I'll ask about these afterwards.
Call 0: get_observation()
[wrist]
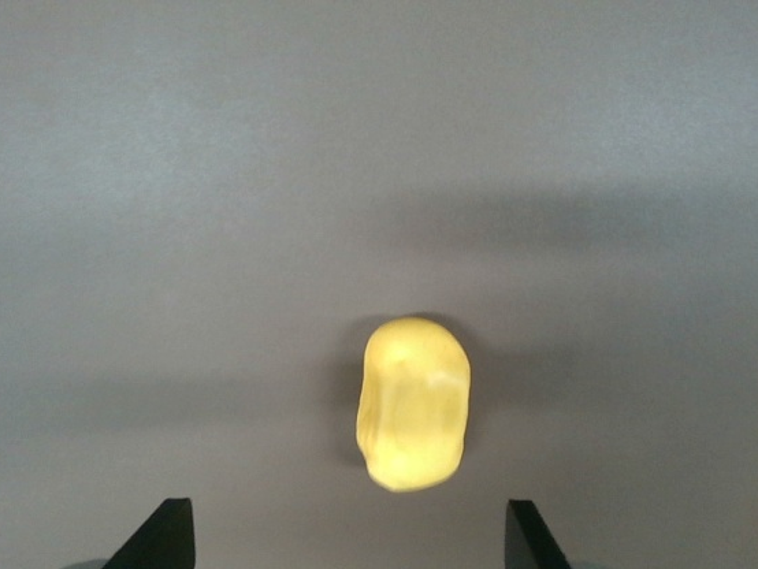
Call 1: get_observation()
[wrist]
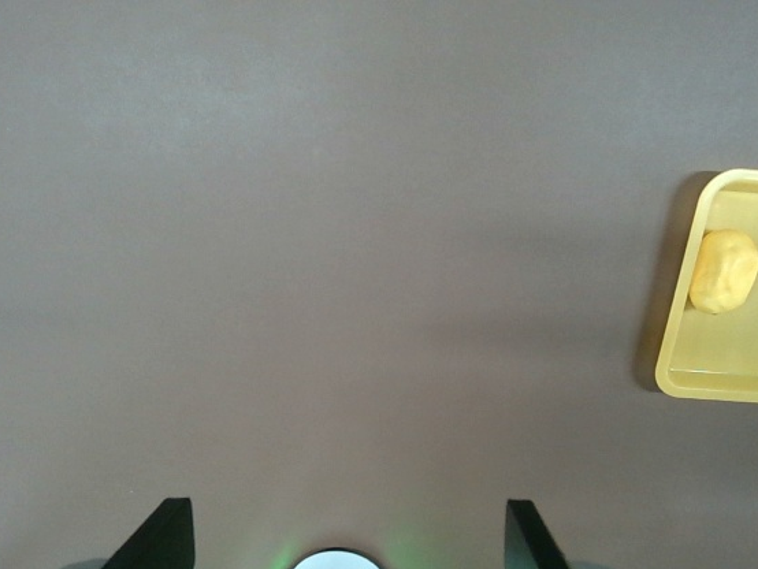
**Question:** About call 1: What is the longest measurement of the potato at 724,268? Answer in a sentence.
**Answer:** The maximum extent of the potato at 724,268 is roughly 9.0 cm.

